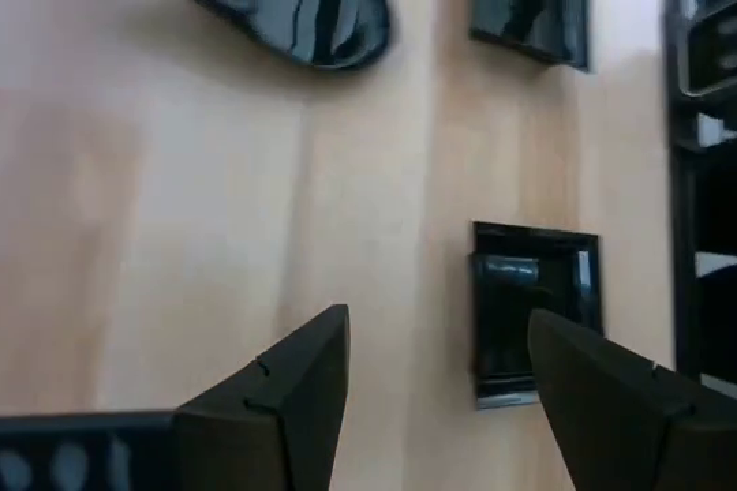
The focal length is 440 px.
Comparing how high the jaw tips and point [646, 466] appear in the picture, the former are higher.
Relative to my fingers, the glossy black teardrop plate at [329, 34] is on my left.
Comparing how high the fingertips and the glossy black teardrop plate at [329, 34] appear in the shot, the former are lower.
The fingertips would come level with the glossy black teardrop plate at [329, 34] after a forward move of 66 mm.
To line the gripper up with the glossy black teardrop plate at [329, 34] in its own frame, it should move 36 mm to the left and 73 mm up.
